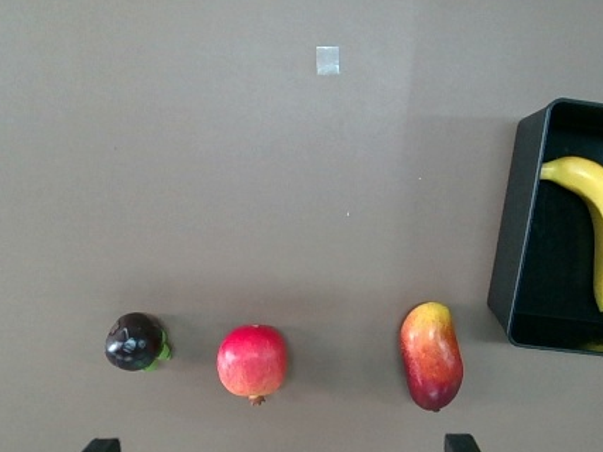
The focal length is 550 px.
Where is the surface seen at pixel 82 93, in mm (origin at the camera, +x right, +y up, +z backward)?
(-238, 144, -607)

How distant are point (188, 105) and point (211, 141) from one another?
0.046 metres

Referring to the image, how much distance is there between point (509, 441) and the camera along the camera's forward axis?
64.0 cm

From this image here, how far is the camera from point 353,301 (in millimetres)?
625

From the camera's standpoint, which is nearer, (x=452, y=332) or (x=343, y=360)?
(x=452, y=332)

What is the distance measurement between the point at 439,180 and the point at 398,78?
120 mm

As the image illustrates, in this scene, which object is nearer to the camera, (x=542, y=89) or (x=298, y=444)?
(x=542, y=89)

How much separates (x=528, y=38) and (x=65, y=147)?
0.520 metres

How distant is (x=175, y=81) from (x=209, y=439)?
41.6cm

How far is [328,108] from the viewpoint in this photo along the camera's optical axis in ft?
1.970

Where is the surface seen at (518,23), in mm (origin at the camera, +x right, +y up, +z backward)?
(234, 218, -585)

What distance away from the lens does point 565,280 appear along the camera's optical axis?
61.6 cm

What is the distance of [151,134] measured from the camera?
1.998 ft

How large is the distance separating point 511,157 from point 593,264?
6.20 inches

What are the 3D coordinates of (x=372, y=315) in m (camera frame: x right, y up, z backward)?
(0.082, -0.103, -0.626)

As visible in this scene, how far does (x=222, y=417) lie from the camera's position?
0.646 meters

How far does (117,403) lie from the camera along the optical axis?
0.648 metres

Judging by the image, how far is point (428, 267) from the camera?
618 millimetres

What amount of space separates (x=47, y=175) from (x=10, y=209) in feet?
0.192

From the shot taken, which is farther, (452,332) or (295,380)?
(295,380)

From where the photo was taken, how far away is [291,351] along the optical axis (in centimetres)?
63.4
